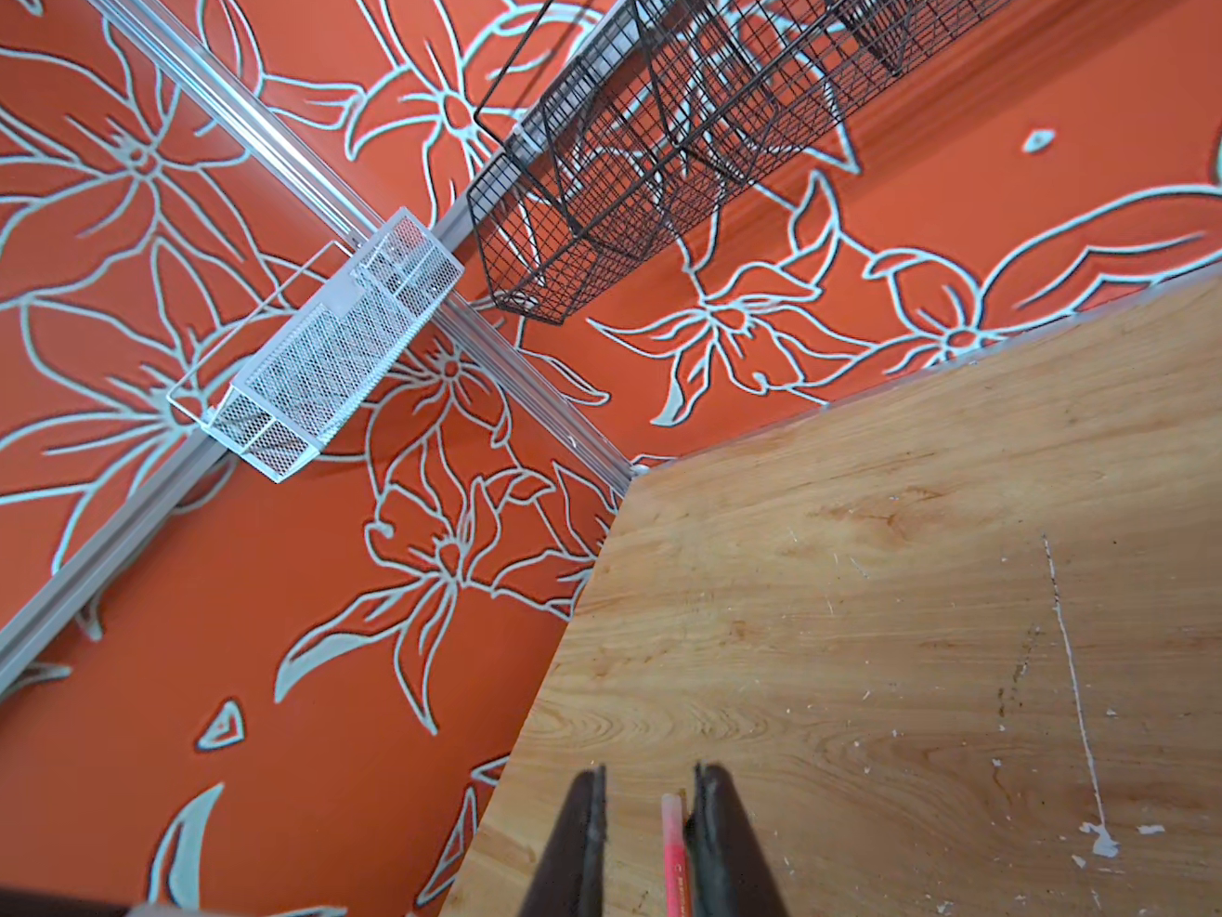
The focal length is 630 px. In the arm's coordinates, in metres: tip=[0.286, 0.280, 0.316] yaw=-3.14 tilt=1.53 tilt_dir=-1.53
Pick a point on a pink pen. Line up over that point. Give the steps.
Pink pen: pixel (676, 890)
Where the gripper would land: (644, 800)
Offset right in the image ≈ 0.014 m
Offset up in the image ≈ -0.020 m
Image right, in the arm's axes = (cos(yaw), sin(yaw)) = (cos(-3.14), sin(-3.14)) = (-1.000, -0.002)
Image up, in the arm's axes = (-sin(yaw), cos(yaw)) = (0.002, -1.000)
Move = offset right × image right + offset up × image up = 0.014 × (-1.000, -0.002) + (-0.020) × (0.002, -1.000) = (-0.014, 0.020) m
Target = tip + move = (0.286, 0.280) + (-0.014, 0.020) = (0.272, 0.300) m
Length of the move = √((-0.014)² + 0.020²) = 0.024 m
Lined up already (within 0.02 m)? 0.024 ≥ 0.02, so no
